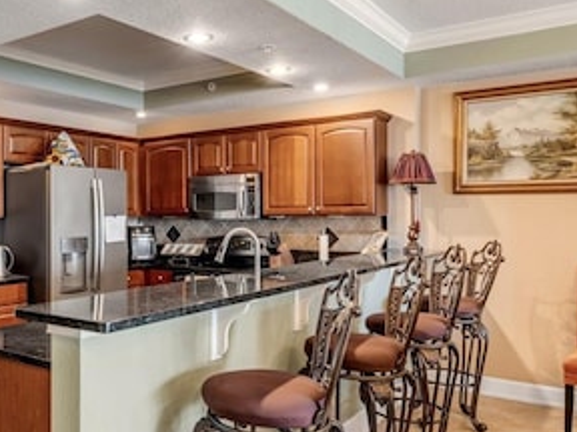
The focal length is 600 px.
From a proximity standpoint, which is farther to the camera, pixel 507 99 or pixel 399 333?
pixel 507 99

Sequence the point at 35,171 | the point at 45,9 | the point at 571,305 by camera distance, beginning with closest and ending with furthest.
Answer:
the point at 45,9, the point at 35,171, the point at 571,305

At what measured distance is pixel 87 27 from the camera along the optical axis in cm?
393

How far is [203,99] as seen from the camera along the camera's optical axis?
5492 mm

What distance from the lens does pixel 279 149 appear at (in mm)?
5275

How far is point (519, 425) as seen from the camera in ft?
14.1

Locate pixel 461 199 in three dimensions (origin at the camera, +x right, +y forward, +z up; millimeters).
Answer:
(1257, 5022, 130)

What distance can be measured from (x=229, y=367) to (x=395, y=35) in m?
3.02

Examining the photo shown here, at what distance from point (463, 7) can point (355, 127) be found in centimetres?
114

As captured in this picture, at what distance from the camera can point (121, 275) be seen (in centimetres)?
455

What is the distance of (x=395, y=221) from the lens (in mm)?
5132

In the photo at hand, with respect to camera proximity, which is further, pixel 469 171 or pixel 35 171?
pixel 469 171

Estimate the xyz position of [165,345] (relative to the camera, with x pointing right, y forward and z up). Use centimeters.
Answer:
(-44, 206, -45)

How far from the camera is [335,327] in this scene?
2063mm

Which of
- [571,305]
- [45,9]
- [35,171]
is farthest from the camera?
[571,305]

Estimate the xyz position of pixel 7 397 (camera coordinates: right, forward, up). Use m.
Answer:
(-0.96, 1.90, -0.63)

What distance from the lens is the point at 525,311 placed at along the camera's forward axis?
4.87 m

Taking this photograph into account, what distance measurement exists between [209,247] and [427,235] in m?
1.91

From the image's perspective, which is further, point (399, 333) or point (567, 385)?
point (567, 385)

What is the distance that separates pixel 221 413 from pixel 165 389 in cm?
28

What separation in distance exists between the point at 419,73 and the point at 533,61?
0.71 m

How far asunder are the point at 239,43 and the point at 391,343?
6.34 feet

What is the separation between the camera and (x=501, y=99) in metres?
4.89
